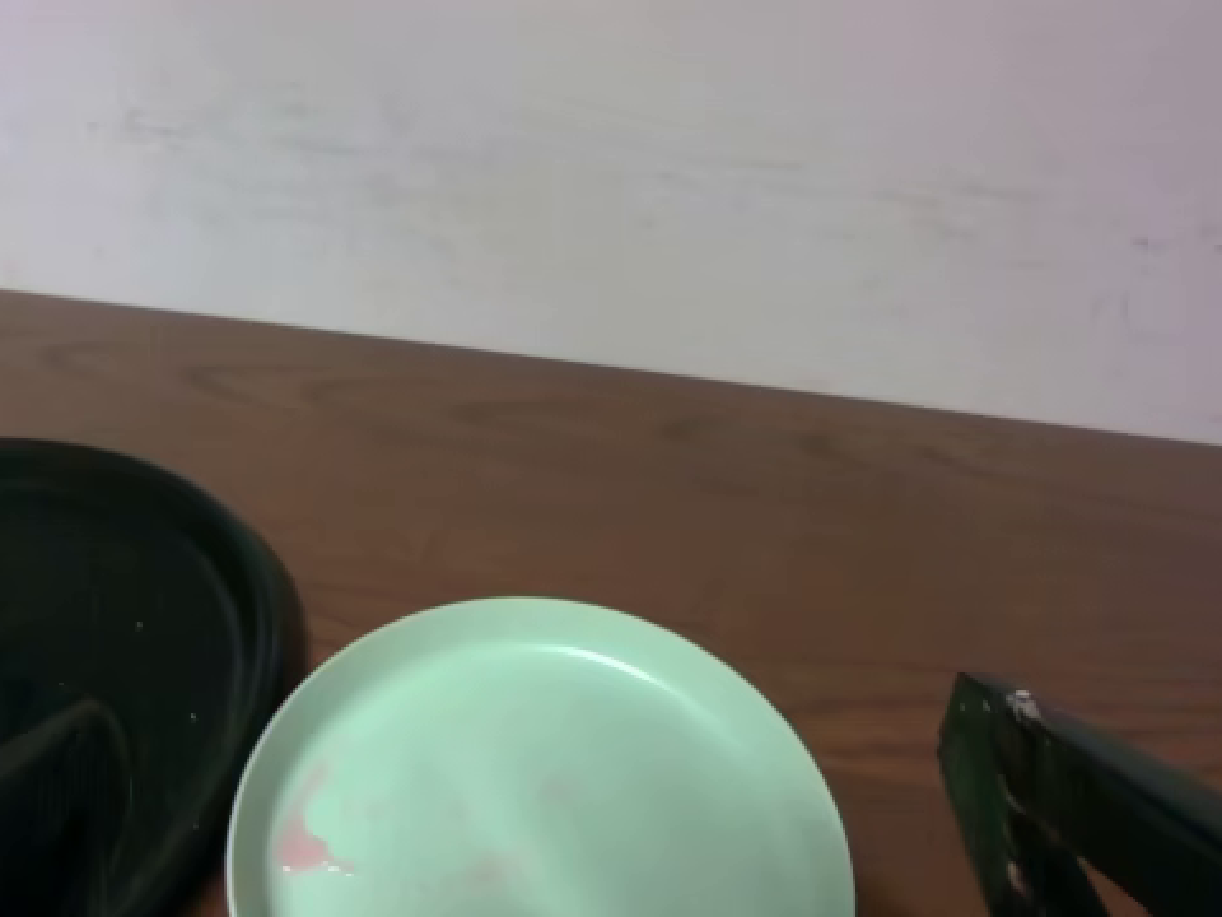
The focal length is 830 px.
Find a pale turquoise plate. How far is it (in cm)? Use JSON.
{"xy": [525, 762], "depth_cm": 29.1}
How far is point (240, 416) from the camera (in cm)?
52.4
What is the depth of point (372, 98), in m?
0.561
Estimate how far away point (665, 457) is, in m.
0.513
